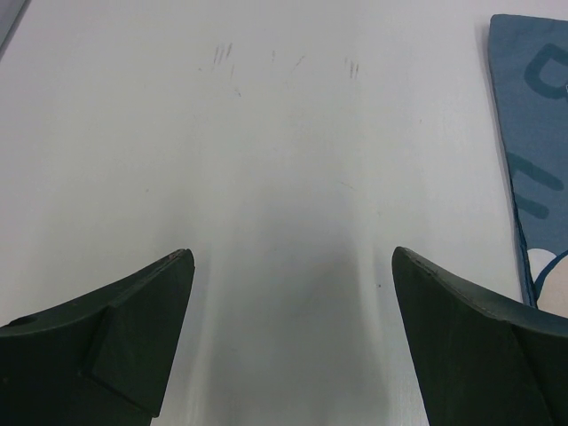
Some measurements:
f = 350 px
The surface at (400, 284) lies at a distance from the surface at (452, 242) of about 6.4 cm.
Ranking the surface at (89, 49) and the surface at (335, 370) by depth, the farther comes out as the surface at (89, 49).
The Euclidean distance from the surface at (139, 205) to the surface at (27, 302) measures 7.5 cm.
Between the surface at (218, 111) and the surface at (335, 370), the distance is 16.8 cm.
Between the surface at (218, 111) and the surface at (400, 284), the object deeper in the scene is the surface at (218, 111).
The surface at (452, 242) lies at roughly 18.4 cm from the camera.
